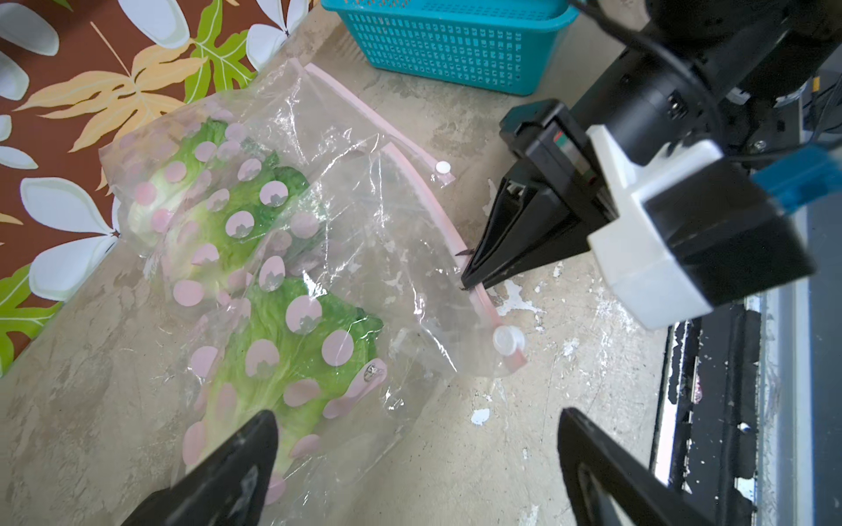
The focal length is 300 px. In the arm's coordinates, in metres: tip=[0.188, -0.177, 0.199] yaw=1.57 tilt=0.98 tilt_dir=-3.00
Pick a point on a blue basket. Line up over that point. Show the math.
Blue basket: at (475, 42)
Where the gripper would land: (465, 429)
Error right in the image ≈ 0.049 m
Error up in the image ≈ 0.387 m
Image right, in the arm's axes = (cos(yaw), sin(yaw)) = (cos(1.57), sin(1.57)) = (0.001, 1.000)
Image up, in the arm's axes = (-sin(yaw), cos(yaw)) = (-1.000, 0.001)
Move = error right · image right + error up · image up = 0.049 · (0.001, 1.000) + 0.387 · (-1.000, 0.001) = (-0.387, 0.049) m
Target = tip + move = (0.188, -0.177) + (-0.387, 0.049) = (-0.199, -0.128) m
Length of the move = √((-0.387)² + 0.049²) = 0.390 m
Lined up to begin with (within 0.02 m)? 0.390 ≥ 0.02, so no
